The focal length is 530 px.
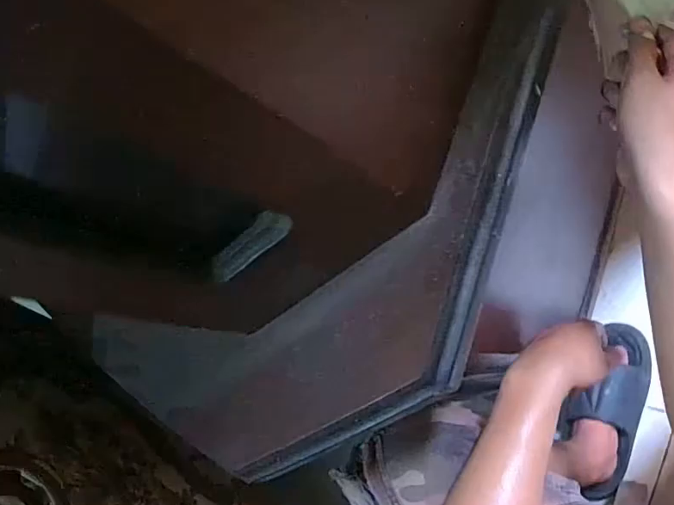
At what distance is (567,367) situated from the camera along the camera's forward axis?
39.5cm

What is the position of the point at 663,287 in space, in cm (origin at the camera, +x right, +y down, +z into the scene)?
(21.9, 2.7, 31.1)

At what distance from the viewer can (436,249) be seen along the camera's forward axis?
10.83 inches

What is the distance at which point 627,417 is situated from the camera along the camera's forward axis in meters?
0.716

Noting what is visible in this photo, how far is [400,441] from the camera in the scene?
17.48 inches

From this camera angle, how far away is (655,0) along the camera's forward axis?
30.0 centimetres

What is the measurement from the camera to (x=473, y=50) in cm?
28.1

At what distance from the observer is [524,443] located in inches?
14.64

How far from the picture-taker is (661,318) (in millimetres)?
321

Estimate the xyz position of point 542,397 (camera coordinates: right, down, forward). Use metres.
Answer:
(0.155, 0.116, 0.381)

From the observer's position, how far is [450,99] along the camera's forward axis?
11.11 inches
